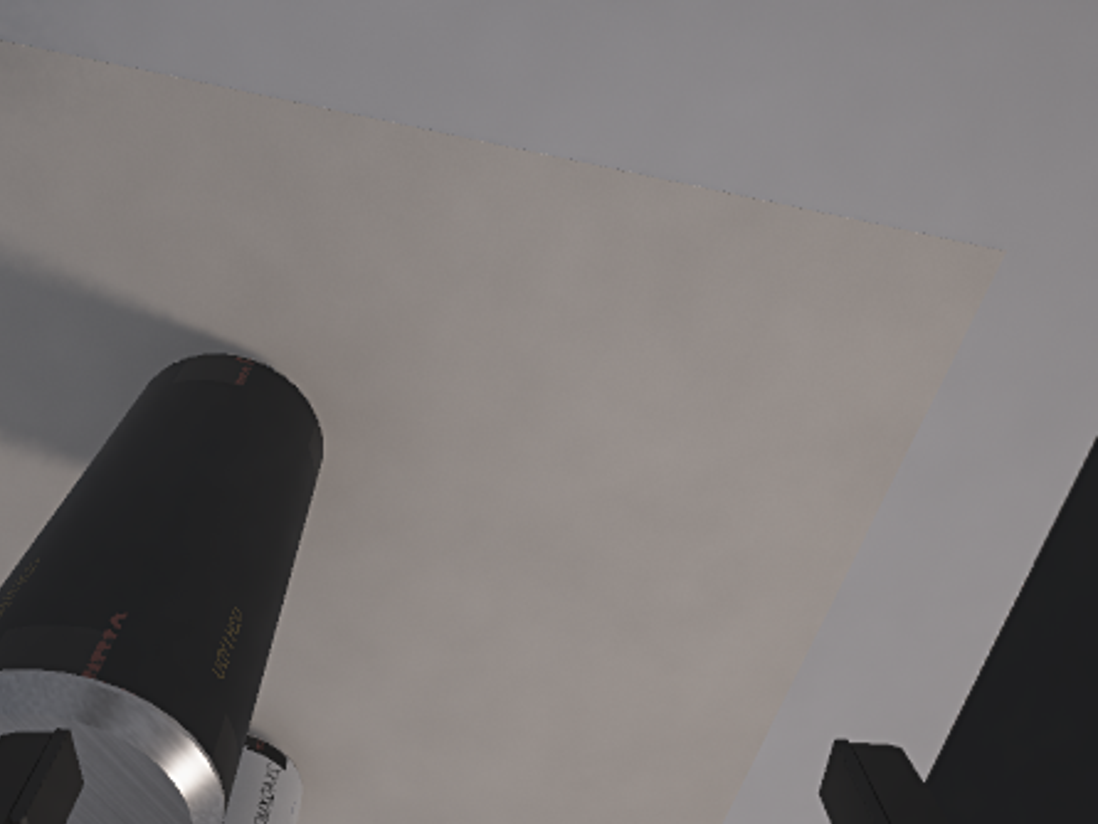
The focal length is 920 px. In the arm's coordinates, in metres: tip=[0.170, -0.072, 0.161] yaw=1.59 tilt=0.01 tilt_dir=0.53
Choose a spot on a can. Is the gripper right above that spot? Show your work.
Can: at (136, 630)
Where the gripper would land: (457, 365)
Error right in the image ≈ -0.053 m
Error up in the image ≈ 0.002 m
Image right, in the arm's axes = (cos(yaw), sin(yaw)) = (cos(1.59), sin(1.59)) = (-0.019, 1.000)
Image up, in the arm's axes = (-sin(yaw), cos(yaw)) = (-1.000, -0.019)
Move = error right × image right + error up × image up = -0.053 × (-0.019, 1.000) + 0.002 × (-1.000, -0.019) = (-0.001, -0.053) m
New position = tip + move = (0.170, -0.072) + (-0.001, -0.053) = (0.169, -0.125) m
Length of the move = √((-0.001)² + (-0.053)²) = 0.053 m
Lined up (within 0.02 m)? 0.053 ≥ 0.02, so no
